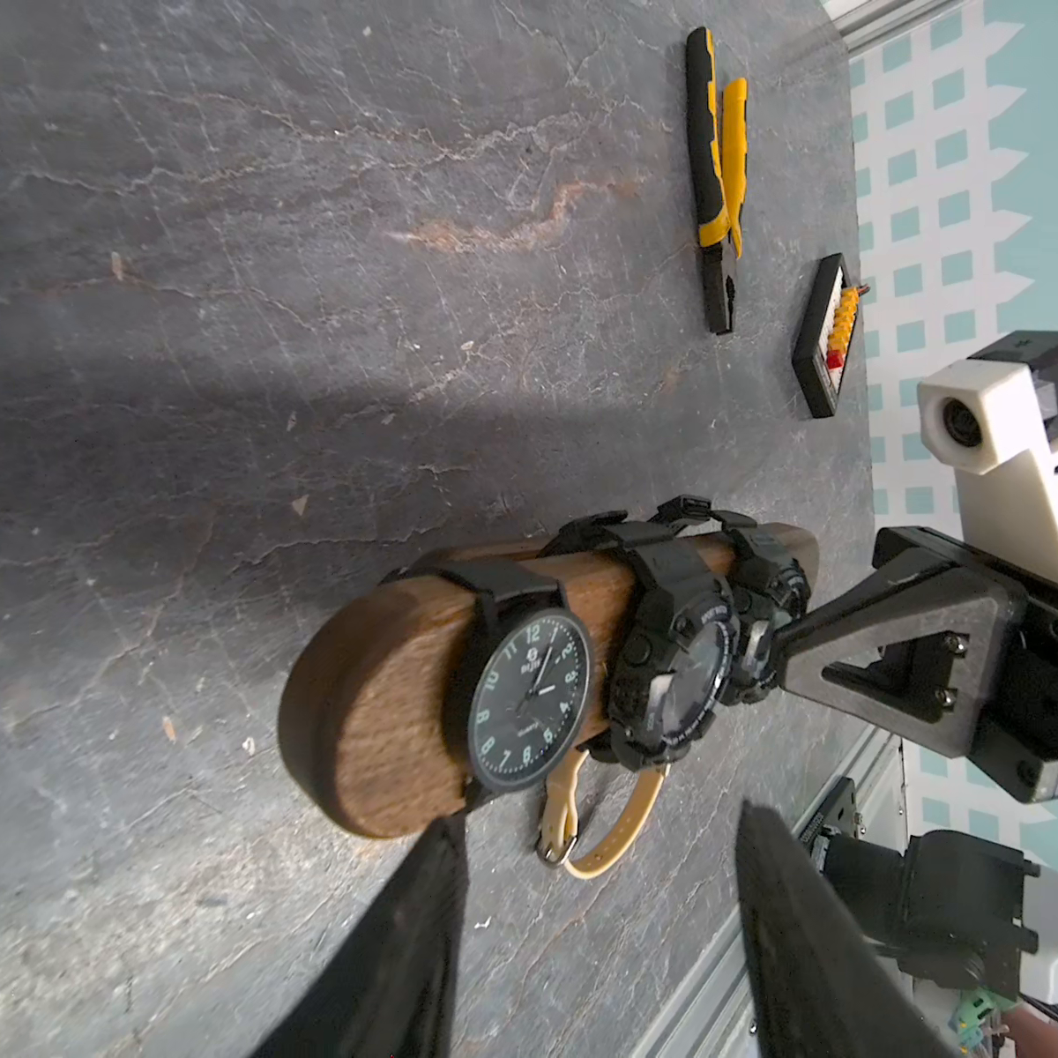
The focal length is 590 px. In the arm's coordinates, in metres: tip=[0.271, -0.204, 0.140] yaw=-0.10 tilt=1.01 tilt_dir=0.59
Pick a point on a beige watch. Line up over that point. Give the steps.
Beige watch: pixel (559, 821)
Spot straight below the gripper: (428, 786)
Error right in the image ≈ 0.114 m
Error up in the image ≈ -0.055 m
Image right, in the arm's axes = (cos(yaw), sin(yaw)) = (cos(-0.10), sin(-0.10)) = (0.995, -0.100)
Image up, in the arm's axes = (-sin(yaw), cos(yaw)) = (0.100, 0.995)
Move = error right · image right + error up · image up = 0.114 · (0.995, -0.100) + (-0.055) · (0.100, 0.995) = (0.108, -0.066) m
New position = tip + move = (0.271, -0.204) + (0.108, -0.066) = (0.379, -0.270) m
Distance to move = √(0.108² + (-0.066)²) = 0.127 m
Lined up already (within 0.02 m)? 0.127 ≥ 0.02, so no
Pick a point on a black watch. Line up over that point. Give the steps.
Black watch: pixel (517, 699)
Spot straight below the gripper: (428, 786)
Error right in the image ≈ 0.017 m
Error up in the image ≈ 0.015 m
Image right, in the arm's axes = (cos(yaw), sin(yaw)) = (cos(-0.10), sin(-0.10)) = (0.995, -0.100)
Image up, in the arm's axes = (-sin(yaw), cos(yaw)) = (0.100, 0.995)
Move = error right · image right + error up · image up = 0.017 · (0.995, -0.100) + 0.015 · (0.100, 0.995) = (0.018, 0.013) m
New position = tip + move = (0.271, -0.204) + (0.018, 0.013) = (0.289, -0.191) m
Distance to move = √(0.018² + 0.013²) = 0.022 m
Lined up already (within 0.02 m)? 0.022 ≥ 0.02, so no
